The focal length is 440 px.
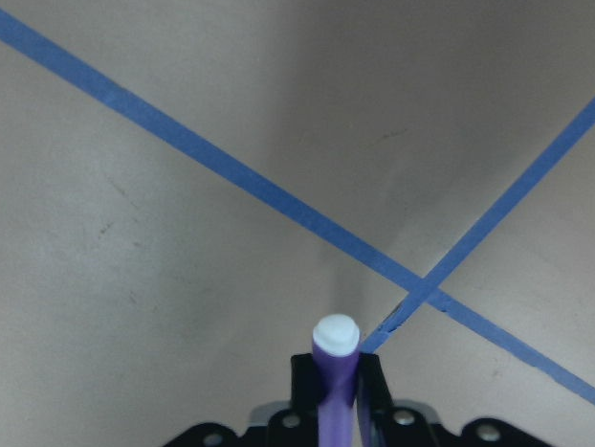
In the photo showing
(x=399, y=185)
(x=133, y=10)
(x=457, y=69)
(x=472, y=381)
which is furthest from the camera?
(x=472, y=381)

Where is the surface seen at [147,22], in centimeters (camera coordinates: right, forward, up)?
(-5.4, 15.9, 7.2)

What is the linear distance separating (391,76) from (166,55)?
0.087 meters

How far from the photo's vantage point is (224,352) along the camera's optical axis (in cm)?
23.4

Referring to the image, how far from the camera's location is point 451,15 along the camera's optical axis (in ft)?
0.552

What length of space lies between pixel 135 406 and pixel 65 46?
185mm

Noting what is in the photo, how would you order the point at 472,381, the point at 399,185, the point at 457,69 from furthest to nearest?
the point at 472,381 → the point at 399,185 → the point at 457,69

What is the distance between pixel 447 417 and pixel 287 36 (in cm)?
24.1

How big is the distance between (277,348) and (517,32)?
0.183 m

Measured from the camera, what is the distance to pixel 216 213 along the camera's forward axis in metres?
0.197

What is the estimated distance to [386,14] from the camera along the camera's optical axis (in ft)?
0.544

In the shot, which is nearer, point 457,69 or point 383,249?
point 457,69

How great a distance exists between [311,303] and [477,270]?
0.087m

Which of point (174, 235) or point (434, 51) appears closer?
point (434, 51)

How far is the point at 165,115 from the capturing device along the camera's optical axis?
0.175m

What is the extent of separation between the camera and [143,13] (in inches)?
6.22

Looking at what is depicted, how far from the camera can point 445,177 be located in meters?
0.200

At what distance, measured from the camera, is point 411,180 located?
19.9 centimetres

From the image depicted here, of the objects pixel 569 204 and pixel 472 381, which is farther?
pixel 472 381

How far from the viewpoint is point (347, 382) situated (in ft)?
0.464

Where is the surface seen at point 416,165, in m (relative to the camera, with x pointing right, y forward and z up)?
(0.053, 0.196, 0.026)

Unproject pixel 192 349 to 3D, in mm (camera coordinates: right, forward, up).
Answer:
(-54, 230, -65)

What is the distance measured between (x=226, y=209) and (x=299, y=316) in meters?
0.071
